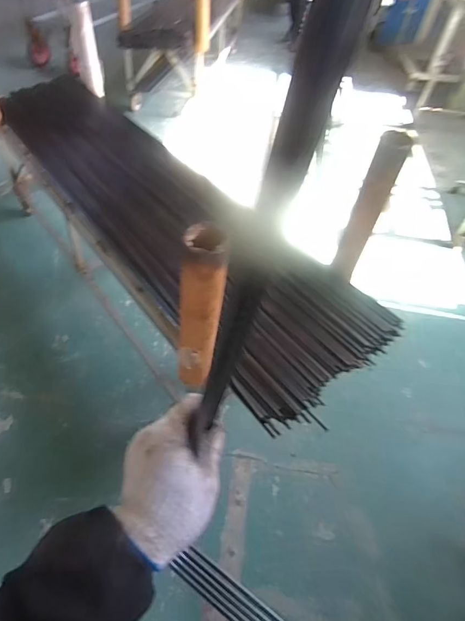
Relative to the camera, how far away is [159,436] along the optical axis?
0.397 metres

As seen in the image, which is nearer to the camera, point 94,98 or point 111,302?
point 111,302

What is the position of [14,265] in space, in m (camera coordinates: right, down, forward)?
(-1.171, -0.243, 1.998)

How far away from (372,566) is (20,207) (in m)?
2.310

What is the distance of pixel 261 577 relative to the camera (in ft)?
4.470

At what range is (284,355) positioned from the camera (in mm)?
1075

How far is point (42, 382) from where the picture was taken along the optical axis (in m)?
1.543

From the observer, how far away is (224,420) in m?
1.552

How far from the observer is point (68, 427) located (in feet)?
4.761

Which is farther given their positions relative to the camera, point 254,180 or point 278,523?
point 254,180

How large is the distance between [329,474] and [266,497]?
23.2 cm

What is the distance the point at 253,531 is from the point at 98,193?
4.445 feet

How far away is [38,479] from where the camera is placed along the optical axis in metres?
1.382

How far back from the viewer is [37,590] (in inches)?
12.59

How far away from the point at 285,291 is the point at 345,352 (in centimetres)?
23.1

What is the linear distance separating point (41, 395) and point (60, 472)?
27.8cm

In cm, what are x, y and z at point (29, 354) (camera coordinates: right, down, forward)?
(-86.9, 18.6, 164.3)

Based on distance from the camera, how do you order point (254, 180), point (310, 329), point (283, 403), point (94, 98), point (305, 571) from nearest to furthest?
point (283, 403) → point (310, 329) → point (305, 571) → point (94, 98) → point (254, 180)

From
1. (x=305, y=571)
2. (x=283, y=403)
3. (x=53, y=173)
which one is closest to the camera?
(x=283, y=403)

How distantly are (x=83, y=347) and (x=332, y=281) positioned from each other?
1095mm

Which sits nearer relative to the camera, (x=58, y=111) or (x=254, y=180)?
(x=58, y=111)

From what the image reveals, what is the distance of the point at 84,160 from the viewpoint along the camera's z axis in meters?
1.724

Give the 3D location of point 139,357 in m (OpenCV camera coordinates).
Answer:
(-0.403, 0.194, 1.711)
